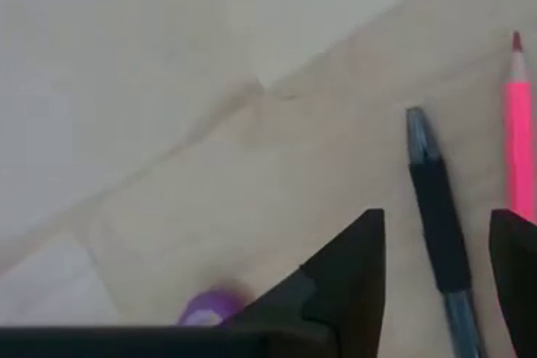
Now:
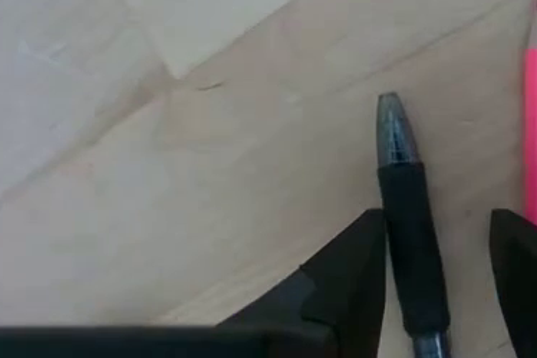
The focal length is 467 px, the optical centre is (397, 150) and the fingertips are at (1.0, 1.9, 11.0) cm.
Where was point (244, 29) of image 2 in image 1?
[316, 53]
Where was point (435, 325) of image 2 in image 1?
[461, 286]
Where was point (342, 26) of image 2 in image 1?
[387, 55]
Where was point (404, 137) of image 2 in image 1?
[427, 141]
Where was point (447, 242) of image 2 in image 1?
[469, 221]
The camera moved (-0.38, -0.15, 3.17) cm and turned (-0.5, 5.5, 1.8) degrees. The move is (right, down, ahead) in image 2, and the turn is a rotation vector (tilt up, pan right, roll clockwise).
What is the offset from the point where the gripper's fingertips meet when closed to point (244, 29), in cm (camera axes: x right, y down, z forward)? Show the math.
In image 1: (316, 53)
Lens distortion: small
Without the rotation = (316, 53) rotated by (0.5, -5.5, -1.8) degrees = (266, 50)
Disparity in x = 266 - 244 = 22 px
Pixels from centre = 266 - 397 = -131 px
Depth = (focal length * move right - pixels from centre * move ahead) / disparity = (467 * (-0.38) - (-131) * 3.17) / 22 = (-177.46 - (-415.27)) / 22 = 237.81 / 22 = 10.8 cm
Right of the camera = (x - centre x) * depth / focal length = (244 - 397) * 10.8 / 467 = -3.5 cm
Down from the camera = (y - centre y) * depth / focal length = (29 - 150) * 10.8 / 467 = -2.8 cm
From the fingertips = (right, down, depth) - fingertips = (-3.5, -2.8, 10.8) - (1.0, 1.9, 11.0) = (-4.5, -4.7, -0.2) cm
Between the fingers? no
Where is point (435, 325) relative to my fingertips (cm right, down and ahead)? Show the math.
In image 1: (461, 286)
Lens distortion: small
Without the rotation = (461, 286) rotated by (0.5, -5.5, -1.8) degrees = (420, 279)
Disparity in y = 279 - 325 = -46 px
Pixels from centre = 279 - 150 = 129 px
Depth = (focal length * move down - pixels from centre * move ahead) / disparity = (467 * (-0.15) - 129 * 3.17) / (-46) = (-70.05 - 408.93) / (-46) = -478.98 / (-46) = 10.4 cm
Right of the camera = (x - centre x) * depth / focal length = (435 - 397) * 10.4 / 467 = 0.8 cm
Down from the camera = (y - centre y) * depth / focal length = (325 - 150) * 10.4 / 467 = 3.9 cm
From the fingertips = (right, down, depth) - fingertips = (0.8, 3.9, 10.4) - (1.0, 1.9, 11.0) = (-0.2, 2.0, -0.6) cm
Between the fingers? maybe
